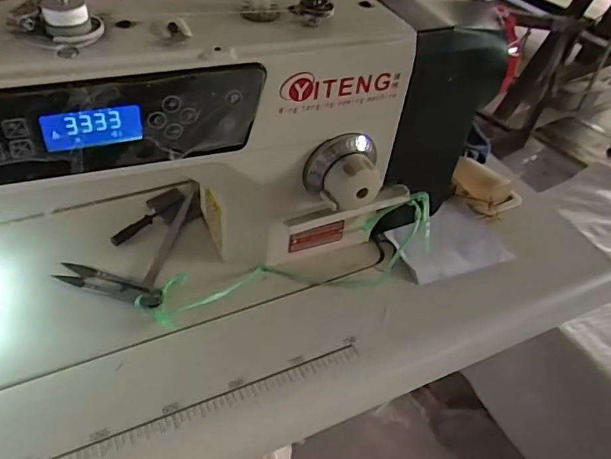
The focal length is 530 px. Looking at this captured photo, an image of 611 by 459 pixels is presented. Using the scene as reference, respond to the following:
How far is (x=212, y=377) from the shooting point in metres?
0.402

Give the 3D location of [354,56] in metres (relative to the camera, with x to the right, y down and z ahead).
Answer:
(0.034, -0.120, 0.368)

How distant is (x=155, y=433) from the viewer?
370mm

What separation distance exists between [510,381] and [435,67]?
51.1 centimetres

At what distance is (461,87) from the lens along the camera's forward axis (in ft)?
1.450

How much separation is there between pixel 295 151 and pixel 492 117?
1.438 m

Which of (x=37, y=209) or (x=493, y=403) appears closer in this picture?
(x=37, y=209)

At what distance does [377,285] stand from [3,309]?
1.023ft

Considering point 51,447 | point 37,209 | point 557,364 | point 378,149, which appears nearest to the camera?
point 51,447

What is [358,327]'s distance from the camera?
1.460 feet

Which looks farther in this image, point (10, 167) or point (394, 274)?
point (394, 274)

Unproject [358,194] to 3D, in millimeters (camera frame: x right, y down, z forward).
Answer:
(41, -27, 415)

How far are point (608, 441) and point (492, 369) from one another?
0.640 ft

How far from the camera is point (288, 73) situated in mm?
357

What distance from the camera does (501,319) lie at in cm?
47.2

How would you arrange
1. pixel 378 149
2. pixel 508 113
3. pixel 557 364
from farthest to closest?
pixel 508 113, pixel 557 364, pixel 378 149

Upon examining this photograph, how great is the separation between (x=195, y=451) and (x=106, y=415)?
0.068 m

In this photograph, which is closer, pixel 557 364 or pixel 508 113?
pixel 557 364

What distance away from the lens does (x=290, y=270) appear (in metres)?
0.482

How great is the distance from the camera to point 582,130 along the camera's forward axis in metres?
1.263

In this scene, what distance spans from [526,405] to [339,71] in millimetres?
572

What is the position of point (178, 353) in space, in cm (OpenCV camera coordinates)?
(-9.8, 9.6, 40.8)

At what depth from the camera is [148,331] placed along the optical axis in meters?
0.420
